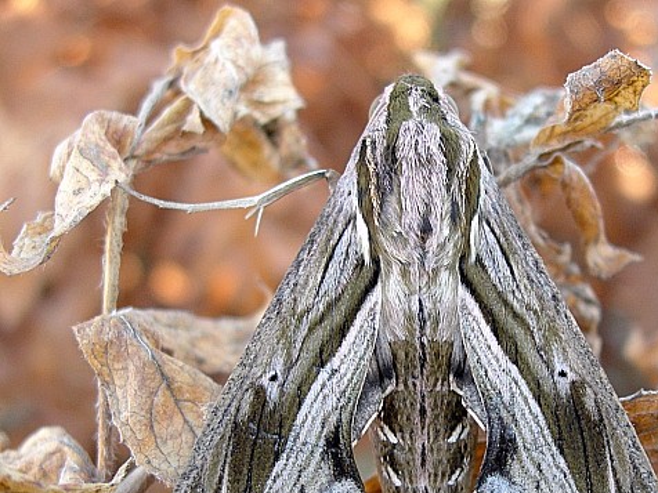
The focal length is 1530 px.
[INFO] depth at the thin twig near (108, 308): 0.111 m
